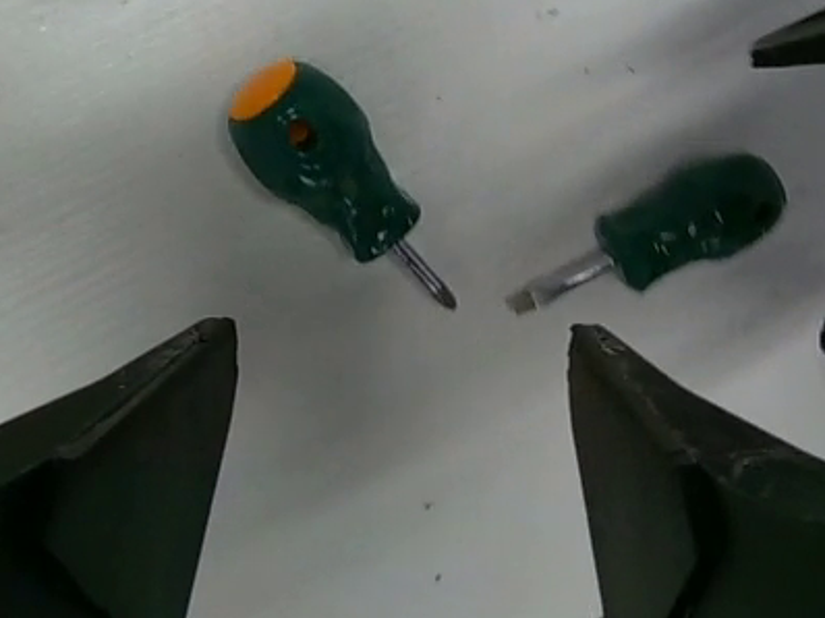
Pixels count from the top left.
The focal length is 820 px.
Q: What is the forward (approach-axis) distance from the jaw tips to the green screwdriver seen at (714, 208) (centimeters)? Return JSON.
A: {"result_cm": 9.6}
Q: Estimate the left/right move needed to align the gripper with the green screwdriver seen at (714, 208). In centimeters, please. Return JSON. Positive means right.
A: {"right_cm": 9.8}
